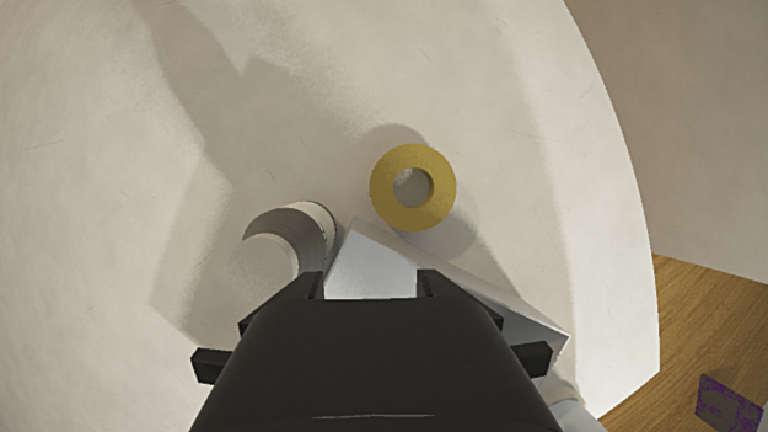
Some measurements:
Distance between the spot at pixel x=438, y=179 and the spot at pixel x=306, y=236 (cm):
12.6
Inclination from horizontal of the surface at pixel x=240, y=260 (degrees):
0
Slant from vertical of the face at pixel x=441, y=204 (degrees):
90
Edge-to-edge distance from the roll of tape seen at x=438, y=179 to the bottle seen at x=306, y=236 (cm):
3.3
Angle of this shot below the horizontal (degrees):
83
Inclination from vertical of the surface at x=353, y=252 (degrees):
90
